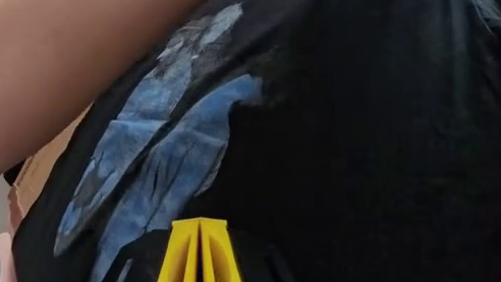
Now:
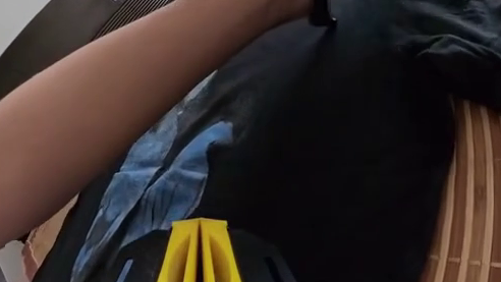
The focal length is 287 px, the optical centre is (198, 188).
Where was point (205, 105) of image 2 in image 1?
[227, 52]
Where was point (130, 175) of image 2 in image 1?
[129, 127]
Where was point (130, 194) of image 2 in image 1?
[128, 150]
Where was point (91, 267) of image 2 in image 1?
[79, 231]
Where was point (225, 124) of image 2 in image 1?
[252, 79]
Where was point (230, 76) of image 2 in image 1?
[261, 19]
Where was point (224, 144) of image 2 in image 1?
[252, 105]
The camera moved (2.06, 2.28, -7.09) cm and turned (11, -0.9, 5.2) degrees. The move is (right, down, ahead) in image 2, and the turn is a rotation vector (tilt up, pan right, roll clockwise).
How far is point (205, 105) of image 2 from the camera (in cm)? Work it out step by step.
Match in image 1: (227, 52)
Lens distortion: too large to triangulate
Estimated depth ≈ 48.0 cm
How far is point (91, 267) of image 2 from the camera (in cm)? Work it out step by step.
Match in image 1: (79, 231)
Lens distortion: too large to triangulate
Estimated depth ≈ 45.0 cm
